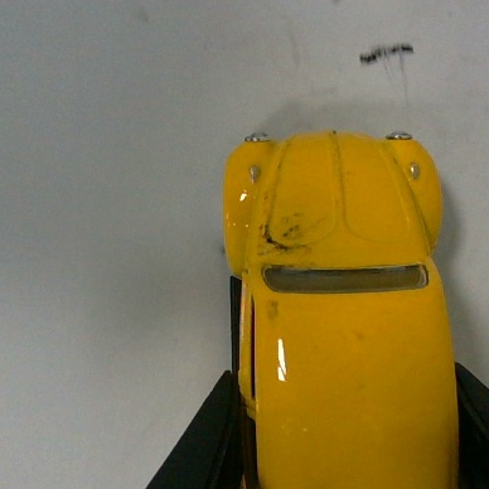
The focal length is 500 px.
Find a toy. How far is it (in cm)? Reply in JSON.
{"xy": [333, 213], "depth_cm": 9.2}
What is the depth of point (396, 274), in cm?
8.9
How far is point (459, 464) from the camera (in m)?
0.088
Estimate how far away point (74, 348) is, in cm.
11.5
